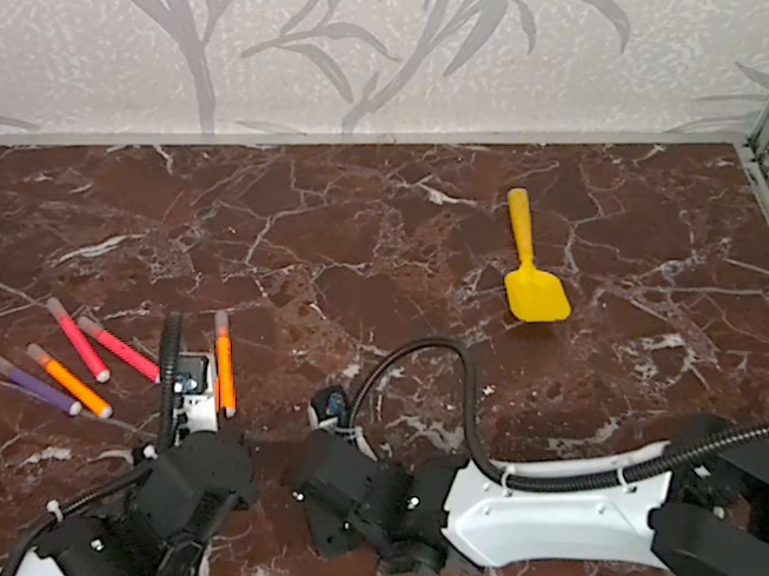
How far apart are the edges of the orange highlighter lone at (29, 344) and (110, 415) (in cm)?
13.5
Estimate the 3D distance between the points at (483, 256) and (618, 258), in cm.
17.3
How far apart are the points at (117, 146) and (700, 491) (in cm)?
92.7
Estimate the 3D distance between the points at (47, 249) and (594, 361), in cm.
69.3
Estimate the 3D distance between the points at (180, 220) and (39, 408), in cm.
30.5
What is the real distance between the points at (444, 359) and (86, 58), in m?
0.618
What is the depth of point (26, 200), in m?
1.173
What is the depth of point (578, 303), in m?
1.066
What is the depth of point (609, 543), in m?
0.540
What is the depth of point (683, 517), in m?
0.474
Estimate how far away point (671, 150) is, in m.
1.241
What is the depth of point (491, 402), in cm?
98.2
